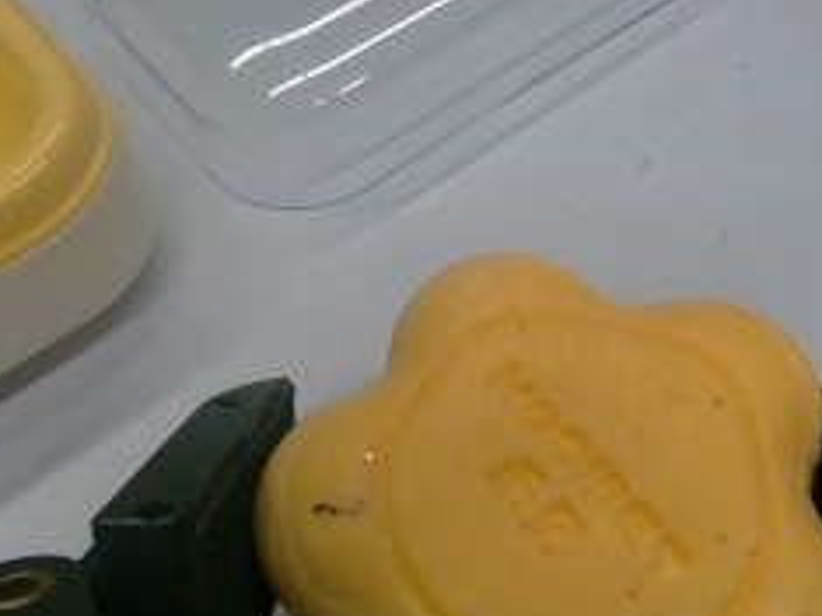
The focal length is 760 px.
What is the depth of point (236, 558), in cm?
7.4
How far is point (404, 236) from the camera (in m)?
0.143
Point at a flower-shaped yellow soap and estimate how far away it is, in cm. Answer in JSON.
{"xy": [547, 540], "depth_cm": 6.5}
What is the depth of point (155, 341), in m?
0.134
